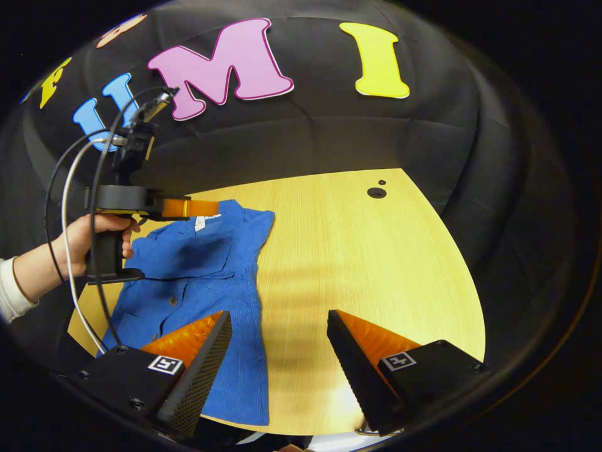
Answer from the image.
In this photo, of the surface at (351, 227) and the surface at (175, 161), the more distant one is the surface at (175, 161).
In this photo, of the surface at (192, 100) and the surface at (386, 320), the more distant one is the surface at (192, 100).
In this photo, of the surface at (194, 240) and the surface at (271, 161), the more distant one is the surface at (271, 161).
